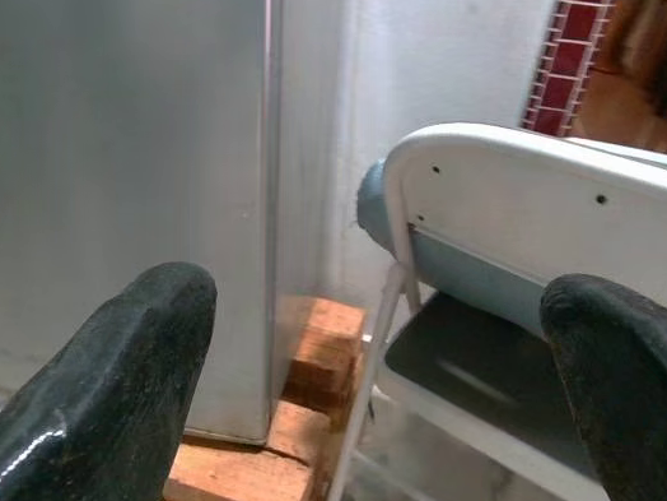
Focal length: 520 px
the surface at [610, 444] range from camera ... 0.077 metres.
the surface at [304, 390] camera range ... 0.937 metres.
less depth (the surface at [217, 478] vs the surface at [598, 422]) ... The surface at [598, 422].
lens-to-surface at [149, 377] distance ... 0.071 metres.
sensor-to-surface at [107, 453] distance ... 0.062 metres.
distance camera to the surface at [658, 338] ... 0.069 metres.
